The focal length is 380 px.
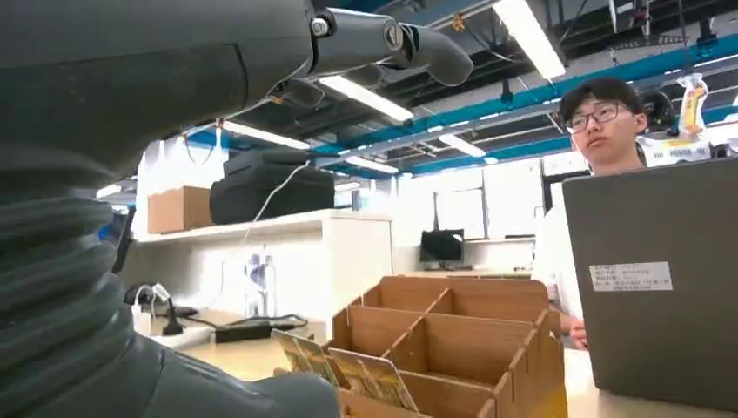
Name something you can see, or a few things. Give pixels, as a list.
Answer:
- organiser (453, 340)

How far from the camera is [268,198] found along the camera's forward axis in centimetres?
79.6

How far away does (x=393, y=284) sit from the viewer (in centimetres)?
41.7
